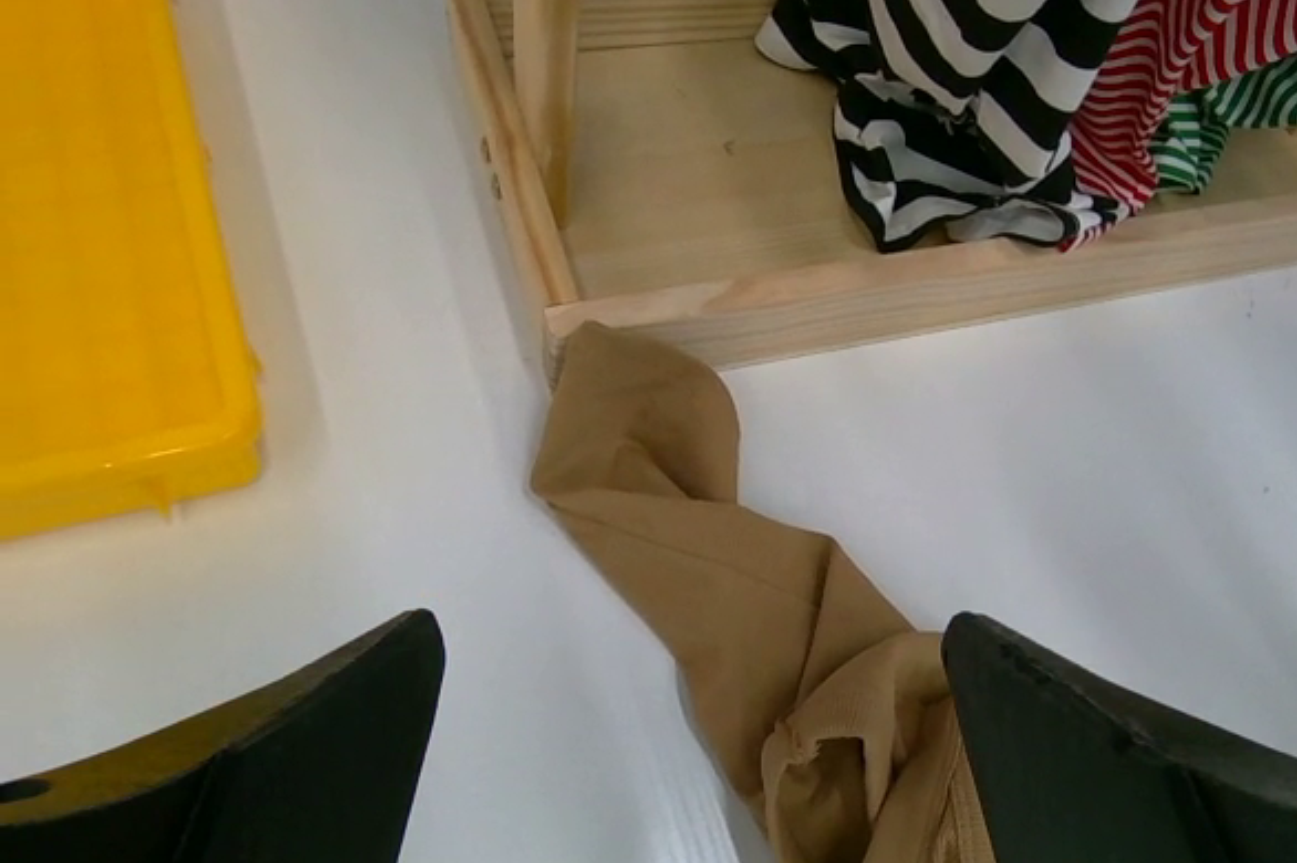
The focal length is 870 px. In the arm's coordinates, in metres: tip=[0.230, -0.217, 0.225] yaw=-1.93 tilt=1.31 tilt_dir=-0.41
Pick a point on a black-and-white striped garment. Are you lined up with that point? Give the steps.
Black-and-white striped garment: pixel (961, 85)
Going straight down, the gripper lands at: (607, 803)
Gap right in the image ≈ 0.120 m
Gap up in the image ≈ 0.277 m
Image right, in the arm's axes = (cos(yaw), sin(yaw)) = (cos(-1.93), sin(-1.93)) = (-0.352, -0.936)
Image up, in the arm's axes = (-sin(yaw), cos(yaw)) = (0.936, -0.352)
Move = gap right × image right + gap up × image up = 0.120 × (-0.352, -0.936) + 0.277 × (0.936, -0.352) = (0.217, -0.210) m
New position = tip + move = (0.230, -0.217) + (0.217, -0.210) = (0.447, -0.427) m
Distance to move = √(0.217² + (-0.210)²) = 0.302 m
Lined up (within 0.02 m)? 0.302 ≥ 0.02, so no
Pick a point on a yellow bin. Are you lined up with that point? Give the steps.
Yellow bin: pixel (129, 410)
Going straight down, the gripper lands at: (607, 803)
Gap right in the image ≈ -0.215 m
Gap up in the image ≈ 0.154 m
Image right, in the arm's axes = (cos(yaw), sin(yaw)) = (cos(-1.93), sin(-1.93)) = (-0.352, -0.936)
Image up, in the arm's axes = (-sin(yaw), cos(yaw)) = (0.936, -0.352)
Move = gap right × image right + gap up × image up = -0.215 × (-0.352, -0.936) + 0.154 × (0.936, -0.352) = (0.220, 0.147) m
New position = tip + move = (0.230, -0.217) + (0.220, 0.147) = (0.450, -0.070) m
Distance to move = √(0.220² + 0.147²) = 0.265 m
Lined up (within 0.02 m)? 0.265 ≥ 0.02, so no
